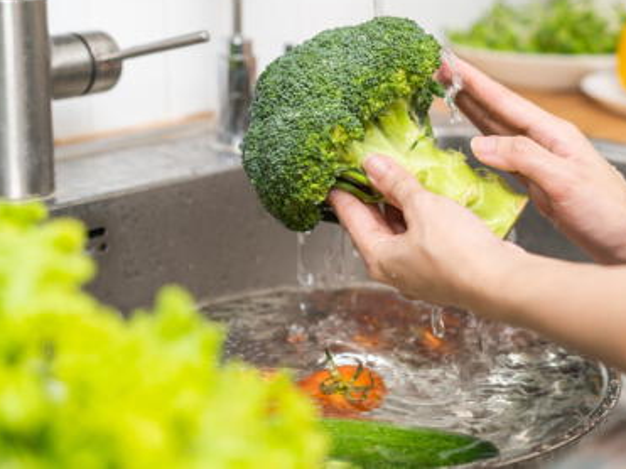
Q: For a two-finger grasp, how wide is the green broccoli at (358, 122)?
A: 5.9 in.
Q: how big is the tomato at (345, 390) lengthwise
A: 2.2 in.
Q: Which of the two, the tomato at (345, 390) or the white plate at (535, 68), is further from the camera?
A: The white plate.
